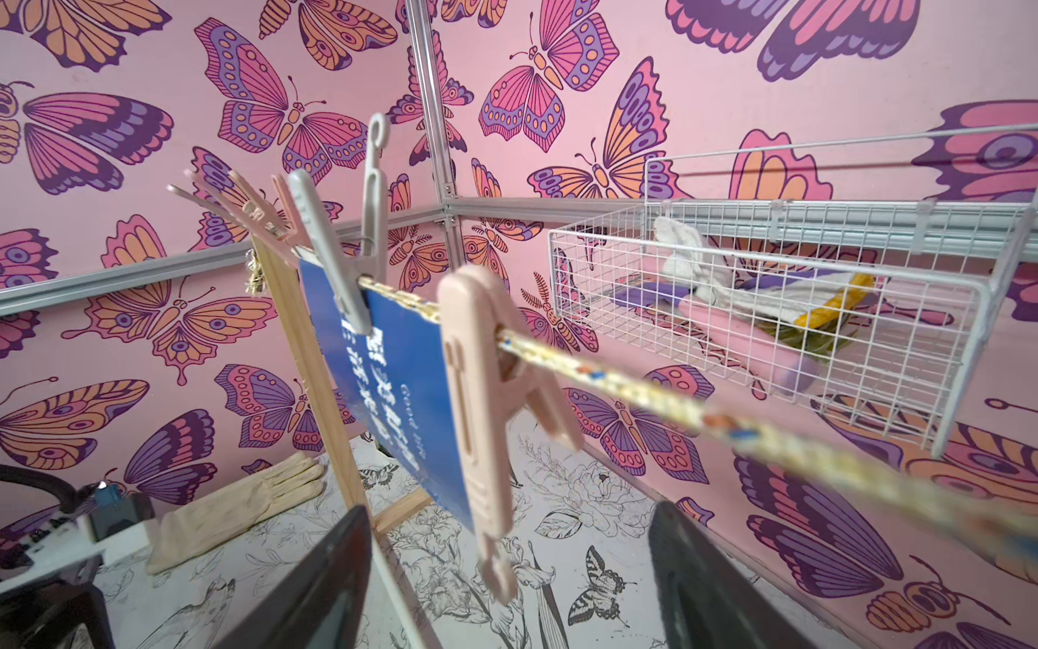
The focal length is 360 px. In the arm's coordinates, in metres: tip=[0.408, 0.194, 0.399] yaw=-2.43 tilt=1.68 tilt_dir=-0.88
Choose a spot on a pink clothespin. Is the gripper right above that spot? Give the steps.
Pink clothespin: at (495, 384)
Spot straight below the gripper: (512, 526)
Error right in the picture ~ 0.001 m
Error up in the picture ~ -0.006 m (measured parallel to the ground, though from here the point appears above the landing spot)
Picture right, in the arm's axes = (cos(yaw), sin(yaw)) = (cos(-2.43), sin(-2.43)) = (-0.757, -0.653)
Picture up, in the arm's axes = (-sin(yaw), cos(yaw)) = (0.653, -0.757)
Move = error right * picture right + error up * picture up = 0.001 * (-0.757, -0.653) + (-0.006) * (0.653, -0.757) = (-0.005, 0.004) m
Target = tip + move = (0.408, 0.194) + (-0.005, 0.004) = (0.403, 0.198) m
Length of the move = sqrt((-0.005)**2 + 0.004**2) = 0.006 m
Lined up (within 0.02 m)? 0.006 < 0.02, so yes
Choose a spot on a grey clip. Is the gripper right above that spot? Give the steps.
Grey clip: at (344, 269)
Spot straight below the gripper: (512, 526)
Error right in the picture ~ -0.055 m
Error up in the picture ~ 0.058 m
Picture right, in the arm's axes = (cos(yaw), sin(yaw)) = (cos(-2.43), sin(-2.43)) = (-0.757, -0.653)
Picture up, in the arm's axes = (-sin(yaw), cos(yaw)) = (0.653, -0.757)
Move = error right * picture right + error up * picture up = -0.055 * (-0.757, -0.653) + 0.058 * (0.653, -0.757) = (0.080, -0.008) m
Target = tip + move = (0.408, 0.194) + (0.080, -0.008) = (0.488, 0.186) m
Length of the move = sqrt(0.080**2 + (-0.008)**2) = 0.080 m
Lined up (within 0.02 m)? 0.080 >= 0.02, so no
